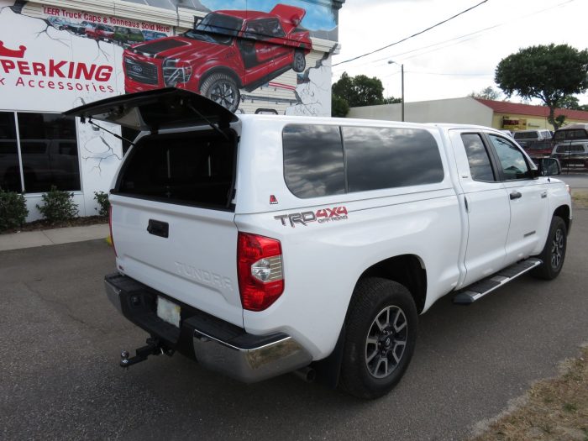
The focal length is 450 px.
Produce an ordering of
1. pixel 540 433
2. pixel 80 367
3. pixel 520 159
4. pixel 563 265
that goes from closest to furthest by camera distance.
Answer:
pixel 540 433 < pixel 80 367 < pixel 520 159 < pixel 563 265

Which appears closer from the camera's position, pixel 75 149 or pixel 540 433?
pixel 540 433

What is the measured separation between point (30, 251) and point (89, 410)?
5314mm

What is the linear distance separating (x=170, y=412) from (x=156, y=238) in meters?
1.16

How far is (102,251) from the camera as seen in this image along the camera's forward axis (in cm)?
736

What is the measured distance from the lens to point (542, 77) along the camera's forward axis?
37688 mm

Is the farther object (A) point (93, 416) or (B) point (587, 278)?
(B) point (587, 278)

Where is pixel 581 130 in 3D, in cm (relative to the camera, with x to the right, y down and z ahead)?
(1463, -457, 2266)

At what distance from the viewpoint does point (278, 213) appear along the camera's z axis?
242 cm

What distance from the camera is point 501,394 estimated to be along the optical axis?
3.13 meters

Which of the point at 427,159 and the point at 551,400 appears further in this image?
the point at 427,159

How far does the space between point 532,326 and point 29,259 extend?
6.90m

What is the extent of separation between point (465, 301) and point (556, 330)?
1.21 m

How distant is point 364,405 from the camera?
9.96ft

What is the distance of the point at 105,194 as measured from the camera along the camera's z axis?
1023cm

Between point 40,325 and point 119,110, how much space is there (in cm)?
252

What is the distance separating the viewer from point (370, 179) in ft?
9.98

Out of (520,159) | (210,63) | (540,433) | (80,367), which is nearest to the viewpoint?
(540,433)

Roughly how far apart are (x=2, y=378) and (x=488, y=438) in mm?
3473

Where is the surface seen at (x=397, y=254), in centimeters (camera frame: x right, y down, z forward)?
(71, 23, 303)

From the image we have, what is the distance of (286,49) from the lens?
13.2 metres

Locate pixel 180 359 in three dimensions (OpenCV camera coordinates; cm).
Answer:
(-95, 115, 371)

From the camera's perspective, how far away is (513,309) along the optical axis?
4.73 metres
